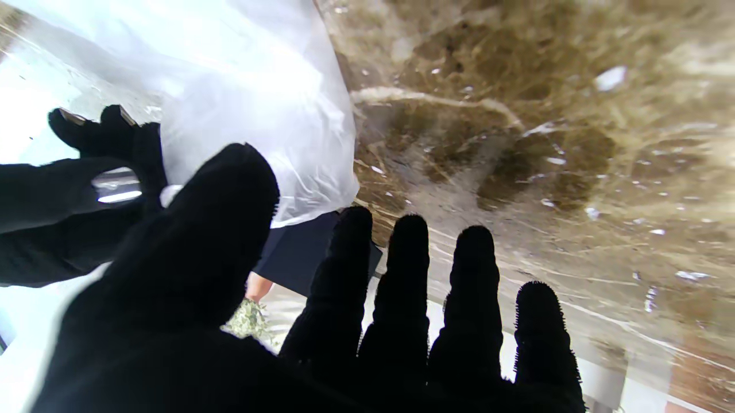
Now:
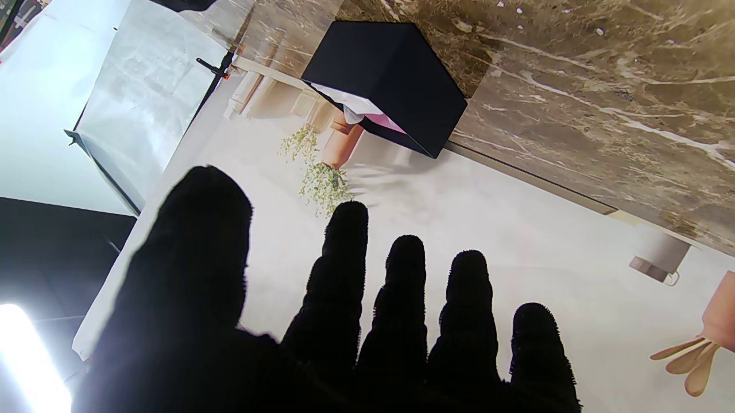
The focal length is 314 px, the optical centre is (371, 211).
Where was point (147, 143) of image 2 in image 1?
hidden
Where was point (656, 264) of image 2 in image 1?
[599, 400]
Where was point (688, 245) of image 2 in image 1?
[623, 375]
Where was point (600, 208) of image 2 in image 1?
hidden
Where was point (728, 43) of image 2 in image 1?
[621, 259]
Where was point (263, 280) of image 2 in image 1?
out of view
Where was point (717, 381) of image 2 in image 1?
out of view
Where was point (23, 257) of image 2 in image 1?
out of view
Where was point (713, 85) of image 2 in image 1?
[614, 284]
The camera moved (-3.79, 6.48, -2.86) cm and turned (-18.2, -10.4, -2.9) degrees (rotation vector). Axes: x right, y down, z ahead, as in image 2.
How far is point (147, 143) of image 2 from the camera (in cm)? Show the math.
Same point in image 1: hidden, so can't triangulate
Depth: about 174.3 cm
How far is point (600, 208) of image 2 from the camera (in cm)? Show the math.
Same point in image 1: hidden, so can't triangulate
Depth: about 50.5 cm
